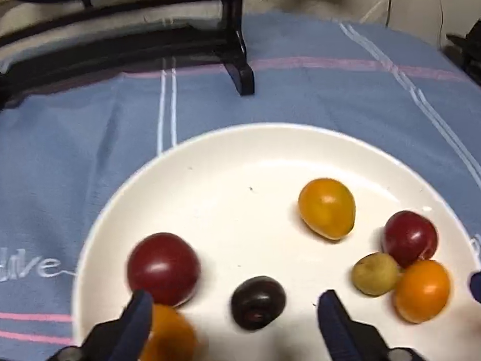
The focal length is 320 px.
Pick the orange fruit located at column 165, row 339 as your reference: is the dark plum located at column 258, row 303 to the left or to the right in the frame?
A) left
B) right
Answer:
B) right
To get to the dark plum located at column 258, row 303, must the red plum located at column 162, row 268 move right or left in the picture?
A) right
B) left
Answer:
A) right
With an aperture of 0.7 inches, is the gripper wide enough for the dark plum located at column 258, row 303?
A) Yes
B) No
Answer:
B) No
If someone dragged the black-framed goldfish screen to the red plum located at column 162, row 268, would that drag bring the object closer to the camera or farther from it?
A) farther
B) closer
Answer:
B) closer
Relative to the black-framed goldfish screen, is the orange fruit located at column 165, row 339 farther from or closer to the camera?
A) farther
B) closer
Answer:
B) closer
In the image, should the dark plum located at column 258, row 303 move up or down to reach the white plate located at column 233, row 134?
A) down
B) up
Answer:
B) up
